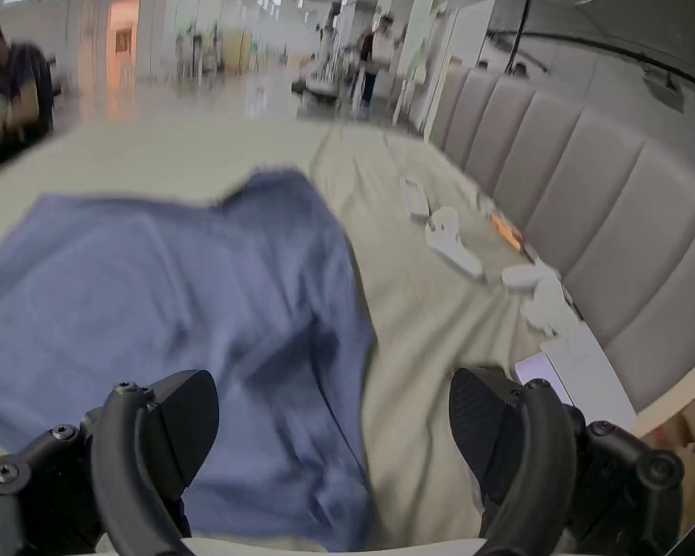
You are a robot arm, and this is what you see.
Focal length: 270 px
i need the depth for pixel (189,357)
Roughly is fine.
10 in
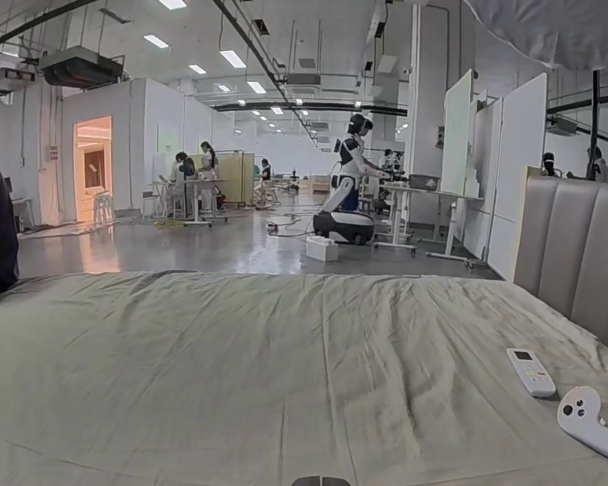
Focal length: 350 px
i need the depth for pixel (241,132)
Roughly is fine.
289 in
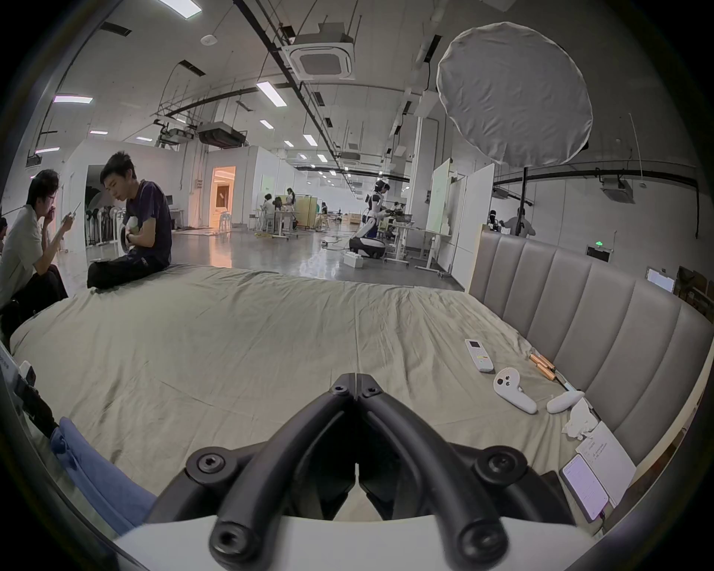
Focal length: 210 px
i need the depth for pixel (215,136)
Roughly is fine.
173 in
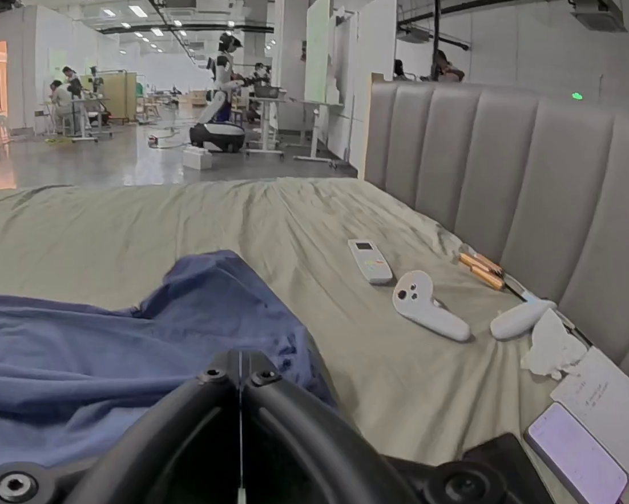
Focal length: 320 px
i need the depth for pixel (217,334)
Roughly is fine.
15 in
